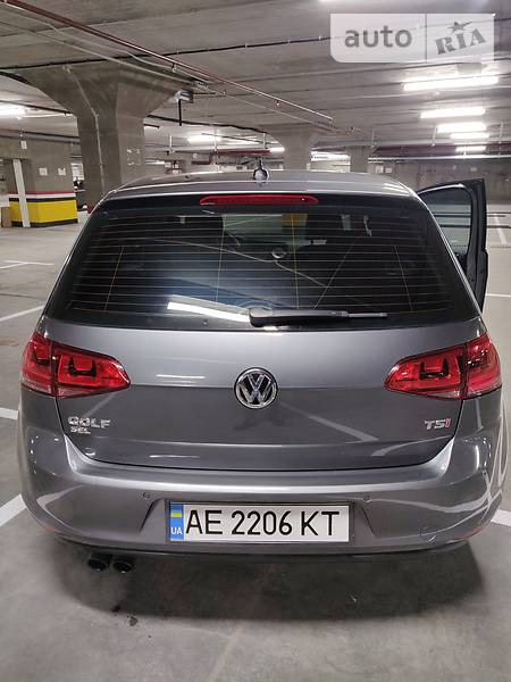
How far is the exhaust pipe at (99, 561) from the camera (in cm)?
160.1
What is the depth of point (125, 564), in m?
1.560
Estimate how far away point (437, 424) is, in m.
1.476
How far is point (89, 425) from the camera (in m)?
1.465
